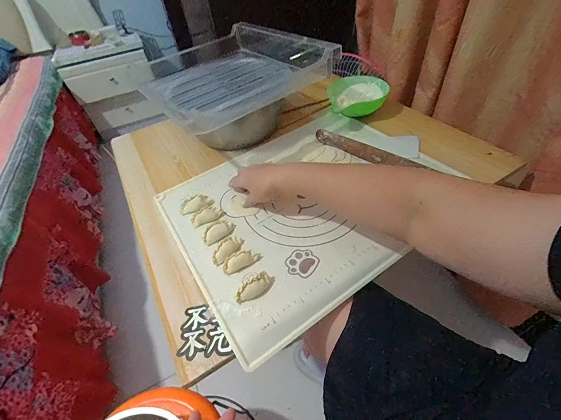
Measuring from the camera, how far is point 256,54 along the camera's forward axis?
0.762 m

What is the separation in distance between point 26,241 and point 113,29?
1.527 meters

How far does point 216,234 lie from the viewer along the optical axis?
480mm

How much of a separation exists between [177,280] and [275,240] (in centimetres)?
16.8

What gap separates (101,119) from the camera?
66.72 inches

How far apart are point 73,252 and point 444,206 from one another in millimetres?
1030

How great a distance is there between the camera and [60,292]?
767mm

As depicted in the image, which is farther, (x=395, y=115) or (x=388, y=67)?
(x=388, y=67)

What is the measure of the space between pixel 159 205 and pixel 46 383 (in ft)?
1.473

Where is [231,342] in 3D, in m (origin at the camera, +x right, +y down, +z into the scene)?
(-0.064, 0.173, 0.366)

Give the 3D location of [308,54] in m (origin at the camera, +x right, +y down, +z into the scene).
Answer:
(0.063, -0.345, 0.623)

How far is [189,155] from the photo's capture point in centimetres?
67.6

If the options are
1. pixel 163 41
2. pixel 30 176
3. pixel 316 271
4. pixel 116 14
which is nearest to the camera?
pixel 316 271

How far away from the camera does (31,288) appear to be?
0.675 m

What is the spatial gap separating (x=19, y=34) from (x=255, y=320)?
2082mm

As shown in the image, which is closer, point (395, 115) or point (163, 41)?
point (395, 115)

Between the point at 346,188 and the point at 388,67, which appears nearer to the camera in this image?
the point at 346,188

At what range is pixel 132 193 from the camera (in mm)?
612

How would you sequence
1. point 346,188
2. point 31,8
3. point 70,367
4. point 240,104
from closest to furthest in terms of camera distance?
1. point 346,188
2. point 240,104
3. point 70,367
4. point 31,8

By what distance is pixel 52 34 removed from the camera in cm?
156.1

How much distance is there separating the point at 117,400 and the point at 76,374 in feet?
0.488

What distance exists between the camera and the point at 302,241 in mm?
463

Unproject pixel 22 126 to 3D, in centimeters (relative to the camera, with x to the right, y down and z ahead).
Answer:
(-90.1, -29.4, 98.0)
